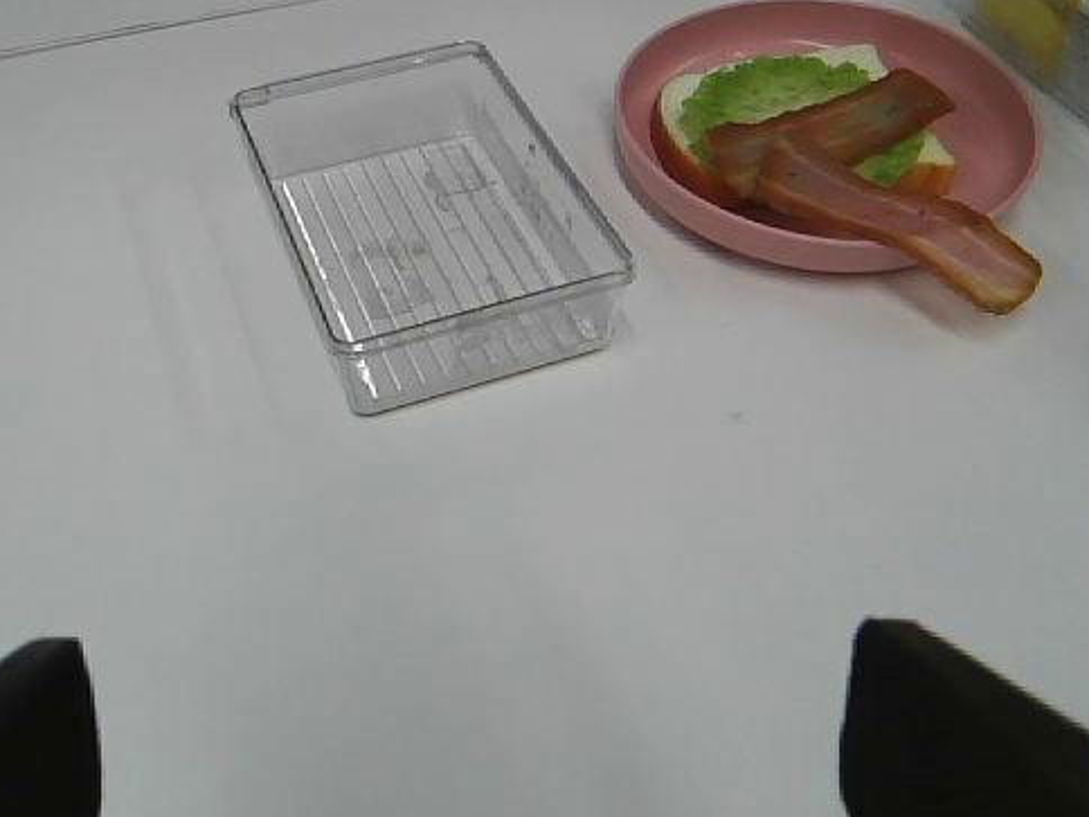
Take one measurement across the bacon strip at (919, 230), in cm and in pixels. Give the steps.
Real size ≈ 13.0 cm
Edges: (765, 157), (1035, 286)
Apparent size = √((1035 - 765)² + (286 - 157)²) = 299 px
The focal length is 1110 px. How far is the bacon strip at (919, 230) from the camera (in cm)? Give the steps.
Distance = focal length × real size / apparent size = 1110 × 13.0 / 299 = 48.3 cm
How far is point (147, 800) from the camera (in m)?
0.36
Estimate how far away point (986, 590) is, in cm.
41.4
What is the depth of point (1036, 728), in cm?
9.3
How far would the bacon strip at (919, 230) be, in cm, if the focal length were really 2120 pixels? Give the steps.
Distance = focal length × real size / apparent size = 2120 × 13.0 / 299 = 92.2 cm
